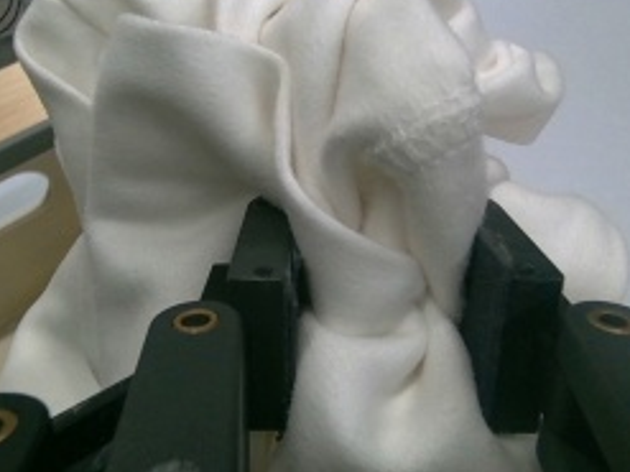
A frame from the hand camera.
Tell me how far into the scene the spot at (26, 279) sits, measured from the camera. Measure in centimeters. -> 25.8 centimeters.
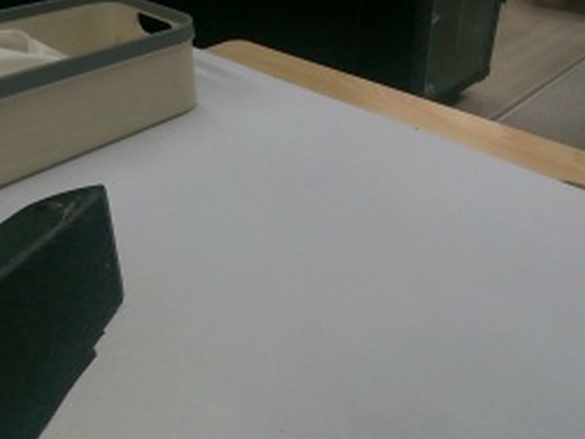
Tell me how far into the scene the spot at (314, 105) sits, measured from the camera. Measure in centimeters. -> 55.0 centimeters.
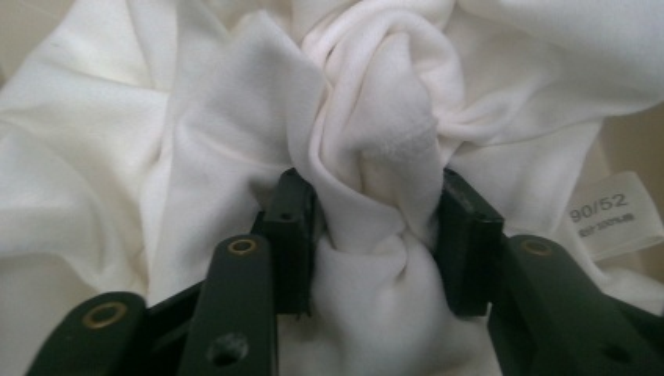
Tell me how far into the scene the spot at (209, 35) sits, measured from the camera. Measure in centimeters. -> 9.8 centimeters.
